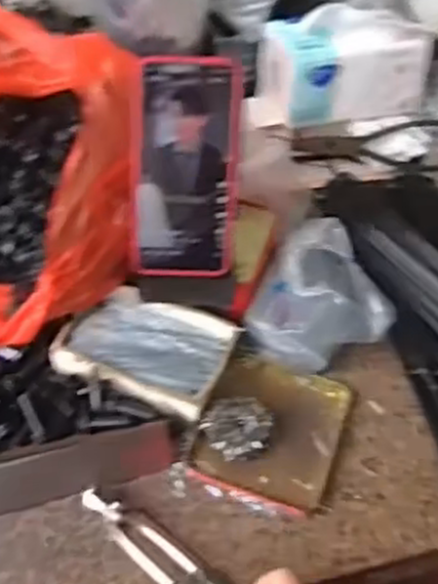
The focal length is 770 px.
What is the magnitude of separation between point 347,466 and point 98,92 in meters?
0.346

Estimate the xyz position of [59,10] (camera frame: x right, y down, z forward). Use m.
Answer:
(-0.177, -0.310, 0.855)

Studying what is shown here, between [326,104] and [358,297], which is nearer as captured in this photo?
[358,297]

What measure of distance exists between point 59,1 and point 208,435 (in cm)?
54.0

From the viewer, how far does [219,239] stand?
24.13 inches

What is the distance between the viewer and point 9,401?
56.2 cm

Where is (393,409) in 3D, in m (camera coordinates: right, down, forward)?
(0.138, 0.095, 0.626)

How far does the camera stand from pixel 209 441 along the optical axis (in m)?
0.580

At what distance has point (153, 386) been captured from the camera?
58.4 centimetres

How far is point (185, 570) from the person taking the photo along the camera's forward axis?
50.9cm

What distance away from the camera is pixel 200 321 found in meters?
0.621

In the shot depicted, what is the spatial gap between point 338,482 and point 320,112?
0.380m

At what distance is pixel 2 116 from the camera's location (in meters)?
0.668

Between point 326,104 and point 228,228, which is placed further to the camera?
point 326,104

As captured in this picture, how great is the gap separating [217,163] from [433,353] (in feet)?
0.750

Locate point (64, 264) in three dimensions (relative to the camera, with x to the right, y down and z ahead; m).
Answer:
(-0.119, -0.021, 0.583)

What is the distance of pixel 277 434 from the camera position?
0.597 meters

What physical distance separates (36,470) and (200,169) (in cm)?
25.6

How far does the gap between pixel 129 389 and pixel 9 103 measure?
28.5 centimetres

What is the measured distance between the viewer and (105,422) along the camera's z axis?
567 millimetres
